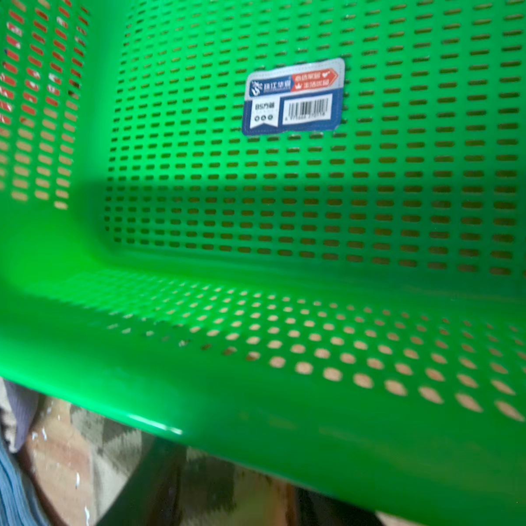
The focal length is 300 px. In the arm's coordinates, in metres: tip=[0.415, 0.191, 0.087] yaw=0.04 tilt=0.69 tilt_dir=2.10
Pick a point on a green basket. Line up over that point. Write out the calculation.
Green basket: pixel (282, 182)
Spot straight below the gripper: (241, 425)
Gap right in the picture ≈ 0.000 m
Gap up in the picture ≈ 0.098 m
Picture right, in the arm's axes = (cos(yaw), sin(yaw)) = (cos(0.04), sin(0.04)) = (0.999, 0.040)
Picture up, in the arm's axes = (-sin(yaw), cos(yaw)) = (-0.040, 0.999)
Move = gap right · picture right + gap up · picture up = 0.000 · (0.999, 0.040) + 0.098 · (-0.040, 0.999) = (-0.004, 0.098) m
Goal = tip + move = (0.415, 0.191) + (-0.004, 0.098) = (0.411, 0.289) m
Distance to move = √((-0.004)² + 0.098²) = 0.098 m
Lined up already (within 0.02 m)? 0.098 ≥ 0.02, so no
